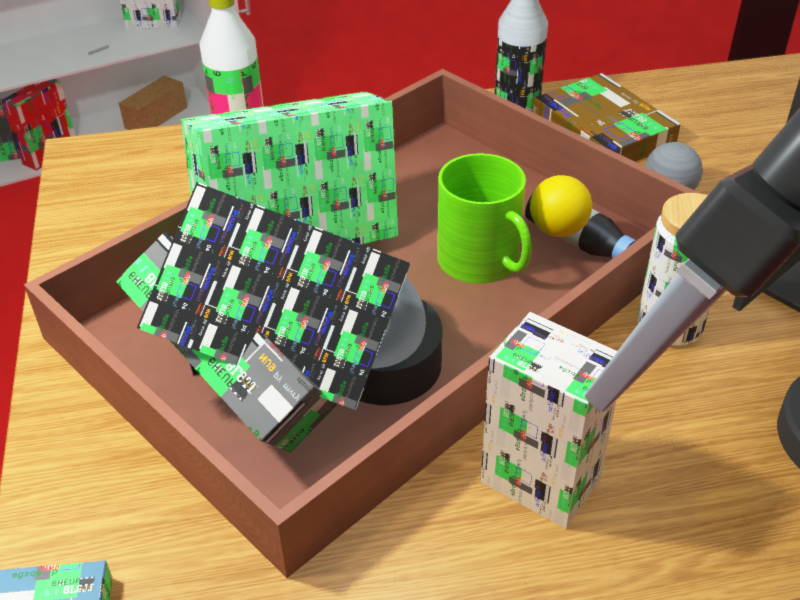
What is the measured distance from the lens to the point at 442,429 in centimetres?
87.8

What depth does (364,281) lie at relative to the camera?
2.859 ft

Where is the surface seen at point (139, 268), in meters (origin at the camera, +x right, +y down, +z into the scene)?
(-0.241, -0.029, 0.906)

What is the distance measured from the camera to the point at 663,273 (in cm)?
94.4

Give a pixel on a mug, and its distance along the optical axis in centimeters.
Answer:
(482, 227), 101.9 centimeters

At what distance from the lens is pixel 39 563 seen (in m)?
0.82

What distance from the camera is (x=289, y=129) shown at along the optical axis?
1000 millimetres

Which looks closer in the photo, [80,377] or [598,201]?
[80,377]

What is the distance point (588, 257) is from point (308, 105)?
354 mm

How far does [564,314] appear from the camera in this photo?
945mm

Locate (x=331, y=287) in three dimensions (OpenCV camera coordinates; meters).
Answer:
(-0.061, -0.011, 0.869)

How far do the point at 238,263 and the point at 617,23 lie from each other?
2830mm

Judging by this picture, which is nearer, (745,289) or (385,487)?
(745,289)

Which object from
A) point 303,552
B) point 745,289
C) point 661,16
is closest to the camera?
point 745,289

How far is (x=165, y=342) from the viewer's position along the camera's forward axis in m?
1.01

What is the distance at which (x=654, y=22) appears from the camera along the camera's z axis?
3.39 m

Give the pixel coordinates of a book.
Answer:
(274, 291)

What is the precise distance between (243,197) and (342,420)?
0.25 meters

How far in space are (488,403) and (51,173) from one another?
2.367ft
